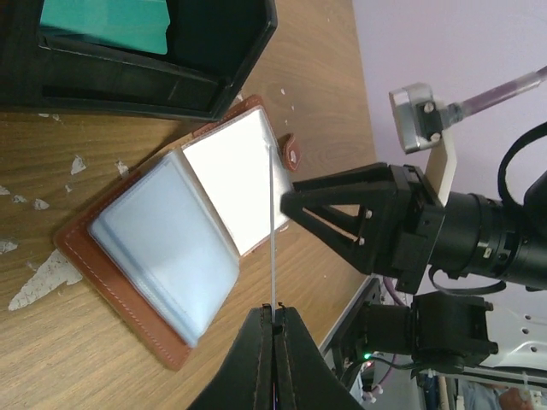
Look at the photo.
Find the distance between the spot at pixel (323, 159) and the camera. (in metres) Maybe 0.418 metres.
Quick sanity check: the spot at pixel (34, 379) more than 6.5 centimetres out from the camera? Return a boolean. true
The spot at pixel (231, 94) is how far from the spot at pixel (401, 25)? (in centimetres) About 58.2 centimetres.
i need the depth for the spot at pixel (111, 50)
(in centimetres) Roughly 12.7 centimetres from the viewpoint.
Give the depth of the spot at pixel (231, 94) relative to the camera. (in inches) It's about 7.5 inches away.
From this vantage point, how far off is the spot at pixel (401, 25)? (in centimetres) Somewhere near 62.5 centimetres.
